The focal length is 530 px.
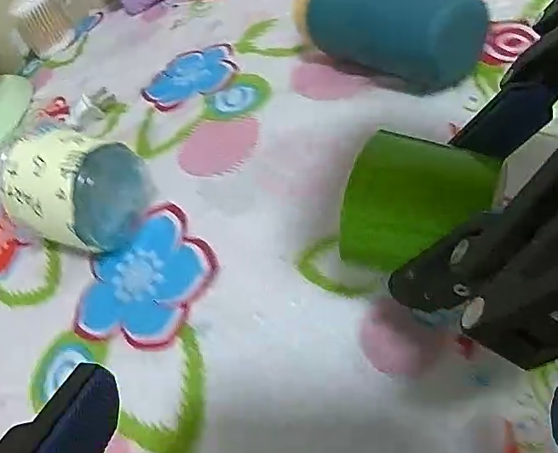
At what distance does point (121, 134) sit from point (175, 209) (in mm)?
108

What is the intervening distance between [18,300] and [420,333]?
0.786ft

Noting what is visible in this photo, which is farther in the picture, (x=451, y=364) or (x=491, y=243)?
(x=451, y=364)

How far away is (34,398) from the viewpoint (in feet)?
0.80

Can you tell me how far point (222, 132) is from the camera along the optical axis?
0.32 m

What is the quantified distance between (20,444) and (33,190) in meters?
0.20

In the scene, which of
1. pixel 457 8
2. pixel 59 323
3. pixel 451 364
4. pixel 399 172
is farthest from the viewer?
pixel 59 323

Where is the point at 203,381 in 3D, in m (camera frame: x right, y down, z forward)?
(-0.033, 0.067, 0.219)

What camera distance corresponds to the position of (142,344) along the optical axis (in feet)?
0.80

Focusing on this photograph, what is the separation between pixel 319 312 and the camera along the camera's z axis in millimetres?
220

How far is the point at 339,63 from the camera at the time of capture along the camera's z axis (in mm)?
326

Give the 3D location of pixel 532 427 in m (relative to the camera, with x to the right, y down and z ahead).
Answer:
(0.087, 0.071, 0.158)

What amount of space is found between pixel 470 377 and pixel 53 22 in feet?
1.79

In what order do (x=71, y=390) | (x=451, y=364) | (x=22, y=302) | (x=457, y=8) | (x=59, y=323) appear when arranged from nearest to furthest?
(x=71, y=390) → (x=451, y=364) → (x=457, y=8) → (x=59, y=323) → (x=22, y=302)

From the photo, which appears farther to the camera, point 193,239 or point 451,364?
point 193,239

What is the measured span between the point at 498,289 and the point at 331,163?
7.22 inches

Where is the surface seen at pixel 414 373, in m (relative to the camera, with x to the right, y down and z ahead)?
(0.050, 0.056, 0.188)

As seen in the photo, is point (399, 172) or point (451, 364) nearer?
point (399, 172)

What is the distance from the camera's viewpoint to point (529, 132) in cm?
16.2

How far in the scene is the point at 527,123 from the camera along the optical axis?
159mm

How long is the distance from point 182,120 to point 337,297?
185 mm

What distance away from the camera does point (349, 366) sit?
0.20 meters

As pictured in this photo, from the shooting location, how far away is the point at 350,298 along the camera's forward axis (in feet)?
0.72
